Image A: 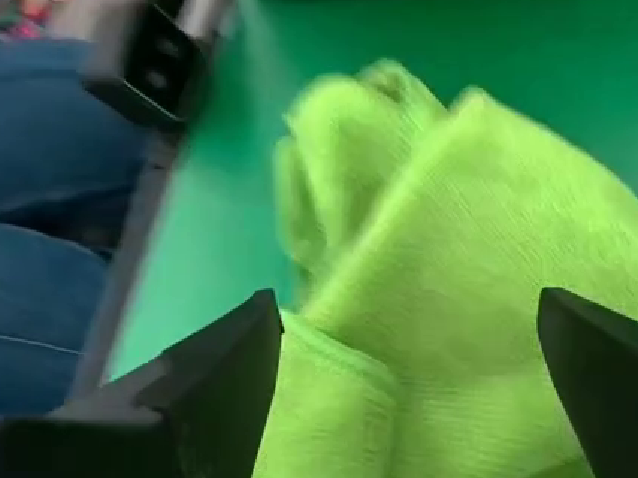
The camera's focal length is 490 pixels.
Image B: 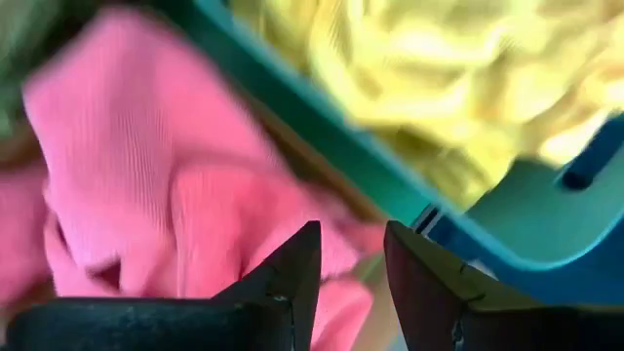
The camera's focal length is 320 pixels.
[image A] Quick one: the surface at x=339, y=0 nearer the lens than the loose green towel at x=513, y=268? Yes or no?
no
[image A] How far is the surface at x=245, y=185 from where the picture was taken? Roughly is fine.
roughly 236 mm
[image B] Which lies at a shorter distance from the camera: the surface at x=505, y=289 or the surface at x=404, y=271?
the surface at x=505, y=289
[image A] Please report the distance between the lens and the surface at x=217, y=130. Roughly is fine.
roughly 254 mm
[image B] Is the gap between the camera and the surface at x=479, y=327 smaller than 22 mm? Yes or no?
no
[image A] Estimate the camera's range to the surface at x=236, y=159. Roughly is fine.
roughly 243 mm
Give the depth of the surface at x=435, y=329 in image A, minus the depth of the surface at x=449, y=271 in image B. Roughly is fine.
76 mm
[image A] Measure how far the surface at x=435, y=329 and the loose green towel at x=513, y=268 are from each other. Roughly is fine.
roughly 29 mm
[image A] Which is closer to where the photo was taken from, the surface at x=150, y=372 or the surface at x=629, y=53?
the surface at x=150, y=372
